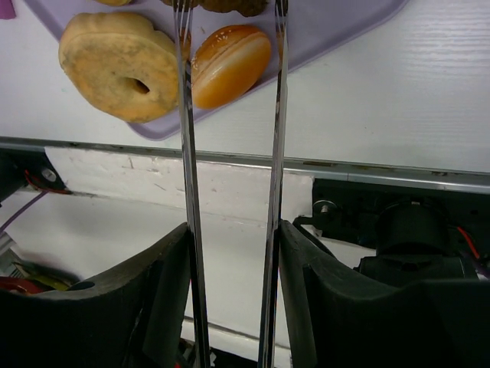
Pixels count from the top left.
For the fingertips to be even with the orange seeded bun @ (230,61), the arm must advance 12 centimeters.
